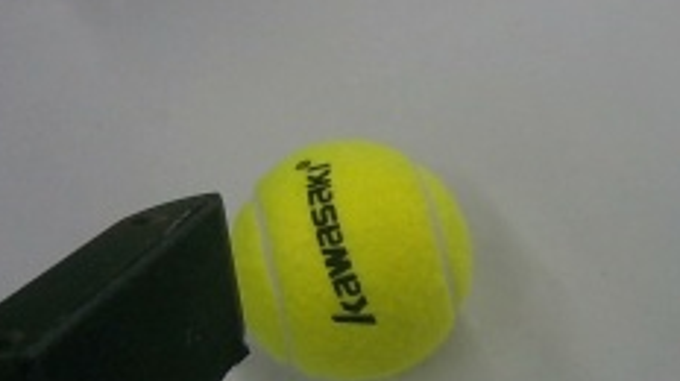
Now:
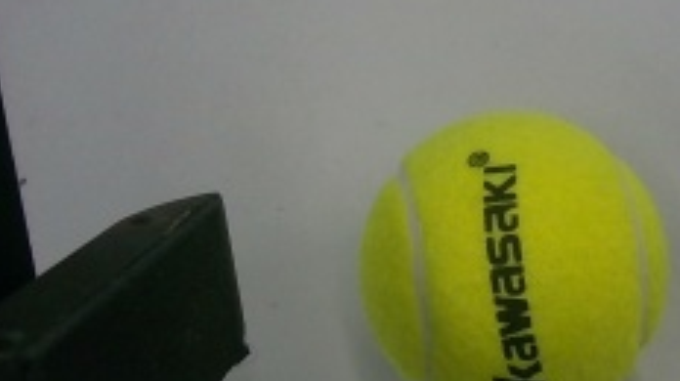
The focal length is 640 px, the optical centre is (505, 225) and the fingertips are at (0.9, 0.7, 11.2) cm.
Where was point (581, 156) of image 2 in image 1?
[379, 155]
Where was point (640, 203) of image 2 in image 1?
[432, 184]
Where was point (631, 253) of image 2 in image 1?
[423, 210]
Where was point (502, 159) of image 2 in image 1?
[320, 161]
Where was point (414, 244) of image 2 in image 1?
[261, 229]
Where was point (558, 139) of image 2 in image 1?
[362, 146]
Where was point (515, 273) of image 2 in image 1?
[334, 229]
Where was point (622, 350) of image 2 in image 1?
[430, 285]
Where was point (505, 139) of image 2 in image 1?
[323, 150]
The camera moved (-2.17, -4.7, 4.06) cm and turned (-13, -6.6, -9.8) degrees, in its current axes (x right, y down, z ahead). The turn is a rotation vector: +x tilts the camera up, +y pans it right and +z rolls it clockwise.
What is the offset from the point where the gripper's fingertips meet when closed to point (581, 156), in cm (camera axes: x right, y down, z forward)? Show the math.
Match in image 1: (379, 155)
Lens distortion: small
With the camera's turn undone = (379, 155) rotated by (13, 6.6, 9.8) degrees = (476, -11)
Shift in y = -11 − 156 = -167 px
Pixels from centre = -11 − 225 = -236 px
Depth = (focal length × move down − pixels from centre × move ahead) ÷ shift = (640 × (-4.7) − (-236) × 4.06) ÷ (-167) = (-3008 − (-958.16)) ÷ (-167) = -2049.84 ÷ (-167) = 12.3 cm
Right of the camera = (x − centre x) × depth ÷ focal length = (581 − 505) × 12.3 ÷ 640 = 1.5 cm
Down from the camera = (y − centre y) × depth ÷ focal length = (156 − 225) × 12.3 ÷ 640 = -1.3 cm
From the fingertips = (right, down, depth) − fingertips = (1.5, -1.3, 12.3) − (0.9, 0.7, 11.2) = (0.6, -2.0, 1.1) cm
If I closed now, would that point be between the fingertips? no
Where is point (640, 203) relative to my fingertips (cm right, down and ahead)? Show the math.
Match in image 1: (432, 184)
Lens distortion: small
With the camera's turn undone = (432, 184) rotated by (13, 6.6, 9.8) degrees = (526, 29)
Shift in y = 29 − 203 = -174 px
Pixels from centre = 29 − 225 = -196 px
Depth = (focal length × move down − pixels from centre × move ahead) ÷ shift = (640 × (-4.7) − (-196) × 4.06) ÷ (-174) = (-3008 − (-795.76)) ÷ (-174) = -2212.24 ÷ (-174) = 12.7 cm
Right of the camera = (x − centre x) × depth ÷ focal length = (640 − 505) × 12.7 ÷ 640 = 2.7 cm
Down from the camera = (y − centre y) × depth ÷ focal length = (203 − 225) × 12.7 ÷ 640 = -0.4 cm
From the fingertips = (right, down, depth) − fingertips = (2.7, -0.4, 12.7) − (0.9, 0.7, 11.2) = (1.8, -1.1, 1.5) cm
If I closed now, would that point be between the fingertips? no
